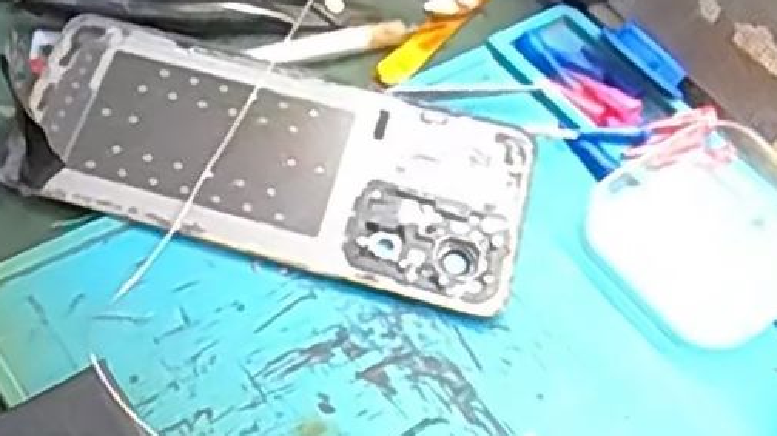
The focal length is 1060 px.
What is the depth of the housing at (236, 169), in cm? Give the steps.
Endpoints: (8, 78), (524, 217)
Real span ≈ 16.7 cm
Span in pixels = √((524 - 8)² + (217 - 78)²) = 534 px
Depth = focal length · real span / span in pixels = 1060 · 16.7 / 534 = 33.1 cm
